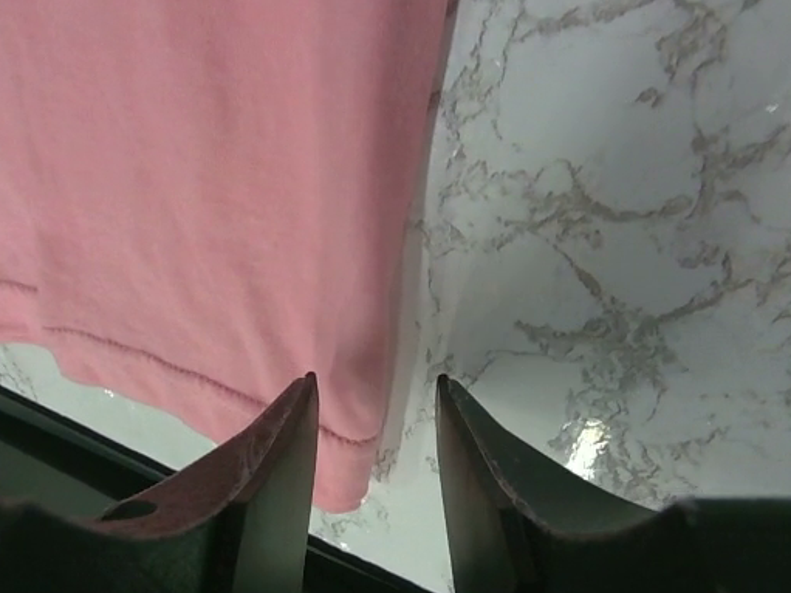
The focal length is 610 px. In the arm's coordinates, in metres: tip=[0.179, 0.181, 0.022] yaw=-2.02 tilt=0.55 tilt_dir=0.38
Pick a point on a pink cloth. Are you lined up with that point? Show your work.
Pink cloth: pixel (157, 137)
Going straight down, the gripper lands at: (389, 373)
Offset right in the picture ≈ -0.062 m
Offset up in the picture ≈ 0.055 m
Picture right, in the arm's axes = (cos(yaw), sin(yaw)) = (cos(-2.02), sin(-2.02)) = (-0.434, -0.901)
Picture up, in the arm's axes = (-sin(yaw), cos(yaw)) = (0.901, -0.434)
Move = offset right · picture right + offset up · picture up = -0.062 · (-0.434, -0.901) + 0.055 · (0.901, -0.434) = (0.076, 0.032) m
New position = tip + move = (0.179, 0.181) + (0.076, 0.032) = (0.255, 0.213) m
Distance to move = √(0.076² + 0.032²) = 0.082 m
Lined up (within 0.02 m)? 0.082 ≥ 0.02, so no
